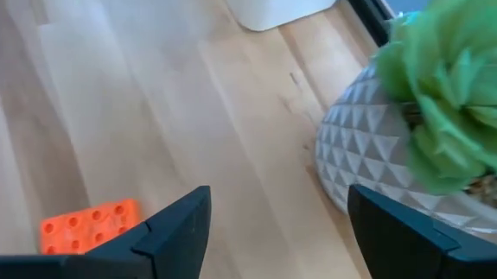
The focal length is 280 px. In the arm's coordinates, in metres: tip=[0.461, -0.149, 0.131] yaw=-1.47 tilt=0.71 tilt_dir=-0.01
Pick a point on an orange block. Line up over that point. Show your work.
Orange block: pixel (74, 231)
Where the gripper would land: (252, 225)
Offset right in the image ≈ -0.129 m
Offset up in the image ≈ -0.008 m
Image right, in the arm's axes = (cos(yaw), sin(yaw)) = (cos(-1.47), sin(-1.47)) = (0.101, -0.995)
Image up, in the arm's axes = (-sin(yaw), cos(yaw)) = (0.995, 0.101)
Move = offset right × image right + offset up × image up = -0.129 × (0.101, -0.995) + (-0.008) × (0.995, 0.101) = (-0.021, 0.128) m
Goal = tip + move = (0.461, -0.149) + (-0.021, 0.128) = (0.440, -0.021) m
Length of the move = √((-0.021)² + 0.128²) = 0.130 m
Lined up before moving (within 0.02 m)? 0.130 ≥ 0.02, so no
